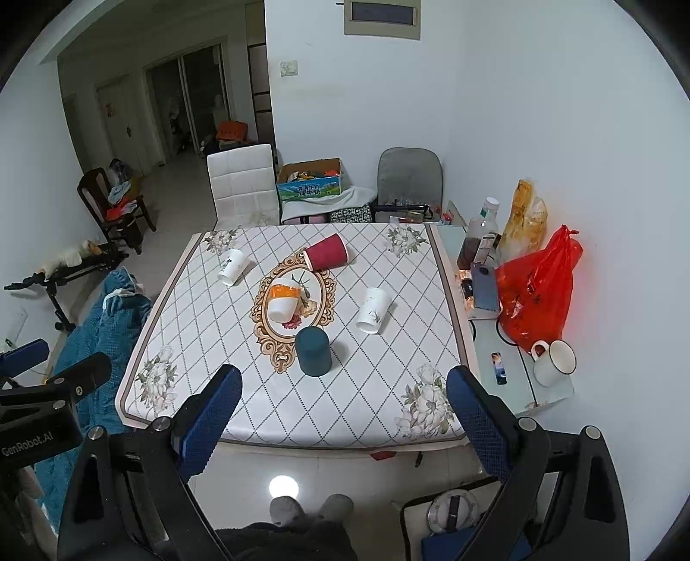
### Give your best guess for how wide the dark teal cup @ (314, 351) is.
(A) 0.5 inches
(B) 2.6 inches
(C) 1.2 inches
(B)

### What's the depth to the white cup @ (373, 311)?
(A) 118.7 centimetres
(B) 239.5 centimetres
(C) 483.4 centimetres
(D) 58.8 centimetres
(D)

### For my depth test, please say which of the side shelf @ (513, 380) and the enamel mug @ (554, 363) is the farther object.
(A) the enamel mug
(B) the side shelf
(B)

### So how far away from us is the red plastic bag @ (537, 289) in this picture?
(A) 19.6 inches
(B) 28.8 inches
(A)

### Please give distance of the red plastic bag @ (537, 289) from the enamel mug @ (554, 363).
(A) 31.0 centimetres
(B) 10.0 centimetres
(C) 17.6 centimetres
(C)

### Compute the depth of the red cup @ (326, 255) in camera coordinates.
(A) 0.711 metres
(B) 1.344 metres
(A)

